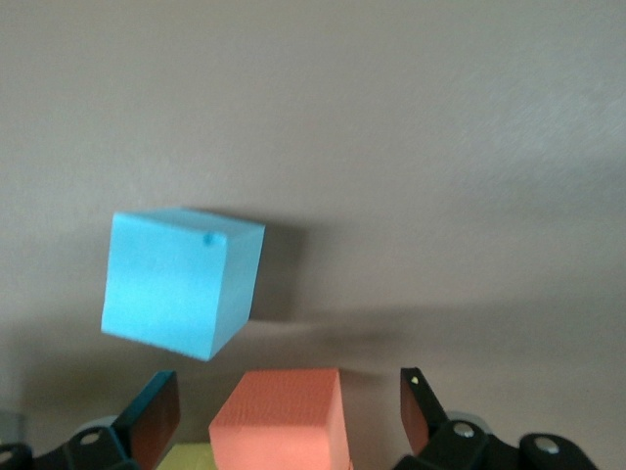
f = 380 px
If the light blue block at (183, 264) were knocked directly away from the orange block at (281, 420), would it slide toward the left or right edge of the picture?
left
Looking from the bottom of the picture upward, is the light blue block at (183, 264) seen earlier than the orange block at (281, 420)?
no
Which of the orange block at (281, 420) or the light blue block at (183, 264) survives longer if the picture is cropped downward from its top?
the orange block
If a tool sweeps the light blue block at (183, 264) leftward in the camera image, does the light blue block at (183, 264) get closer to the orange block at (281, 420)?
no
